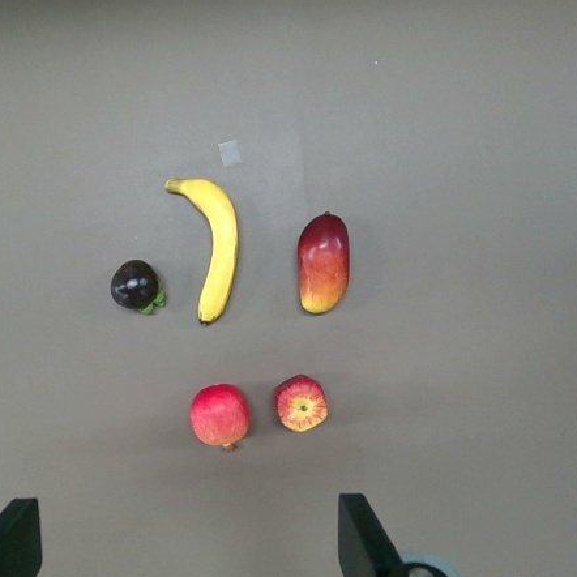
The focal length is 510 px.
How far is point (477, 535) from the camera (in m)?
0.68
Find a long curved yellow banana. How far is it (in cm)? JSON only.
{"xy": [204, 193], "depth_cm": 63.4}
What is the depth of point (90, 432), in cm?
69.8
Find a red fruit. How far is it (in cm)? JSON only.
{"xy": [218, 414], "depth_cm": 61.9}
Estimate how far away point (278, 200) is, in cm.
65.5
